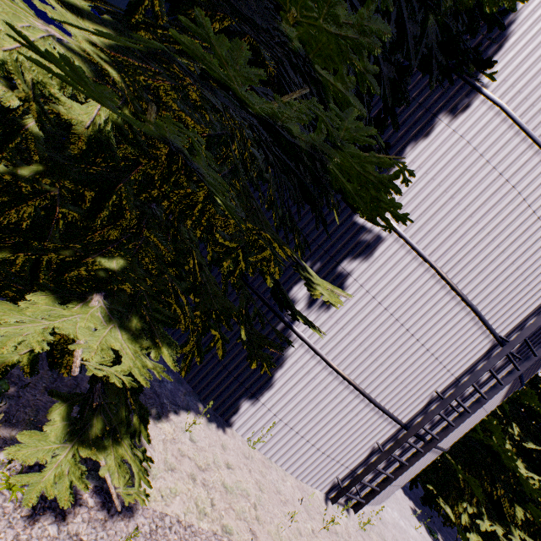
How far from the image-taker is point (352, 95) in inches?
104

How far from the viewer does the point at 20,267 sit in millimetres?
2658

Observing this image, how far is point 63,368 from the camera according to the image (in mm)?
3334

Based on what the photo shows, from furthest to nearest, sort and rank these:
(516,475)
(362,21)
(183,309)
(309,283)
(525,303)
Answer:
1. (516,475)
2. (525,303)
3. (183,309)
4. (309,283)
5. (362,21)

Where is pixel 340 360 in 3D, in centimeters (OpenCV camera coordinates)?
(159, 205, 616)

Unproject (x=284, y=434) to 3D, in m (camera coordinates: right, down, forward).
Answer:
(0.33, 3.95, 6.50)

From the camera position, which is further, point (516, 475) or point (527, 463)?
point (527, 463)

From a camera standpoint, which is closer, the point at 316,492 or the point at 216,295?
the point at 216,295

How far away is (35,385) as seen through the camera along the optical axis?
403cm

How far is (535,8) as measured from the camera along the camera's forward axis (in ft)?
17.4

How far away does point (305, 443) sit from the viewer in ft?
21.6

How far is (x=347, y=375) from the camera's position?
625 cm

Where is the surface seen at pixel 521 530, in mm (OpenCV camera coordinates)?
(10328, 10675, 11109)

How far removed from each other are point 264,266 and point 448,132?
5044 mm

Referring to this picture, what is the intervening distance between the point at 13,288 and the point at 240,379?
15.0 feet

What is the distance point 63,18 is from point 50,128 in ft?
8.61

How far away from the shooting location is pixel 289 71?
3.60 meters

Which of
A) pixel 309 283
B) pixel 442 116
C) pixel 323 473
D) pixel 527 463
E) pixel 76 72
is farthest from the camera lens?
pixel 527 463

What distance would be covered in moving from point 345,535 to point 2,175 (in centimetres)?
951

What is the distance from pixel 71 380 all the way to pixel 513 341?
8.92 m

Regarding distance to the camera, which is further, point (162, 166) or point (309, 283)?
point (309, 283)

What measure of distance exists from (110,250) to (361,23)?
3.62 m

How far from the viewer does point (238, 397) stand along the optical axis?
21.0 ft
